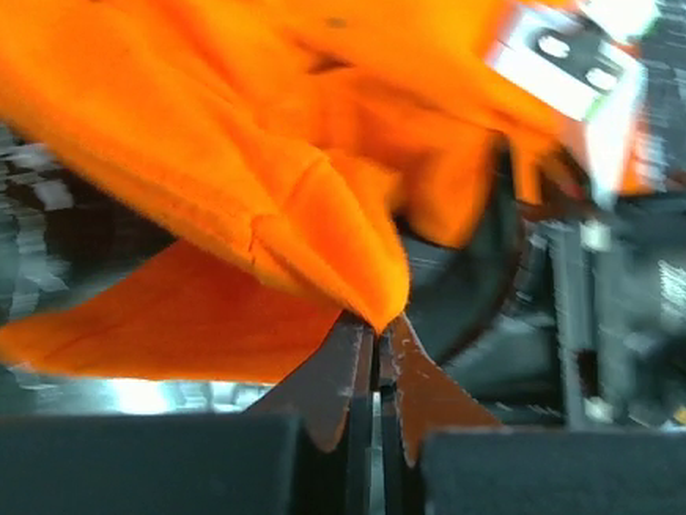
Of the pair the point at (671, 342) and the point at (504, 205), the one farther out is the point at (504, 205).
Of the pair the point at (416, 29) and the point at (542, 479), the one farther out is the point at (416, 29).
Of the pair the point at (114, 229) and the point at (425, 85), the one farther out is the point at (425, 85).
The point at (452, 270) sits 11.0 in from the camera.
The 3D distance between the point at (452, 270) and the point at (114, 229) comes to 5.8 in.
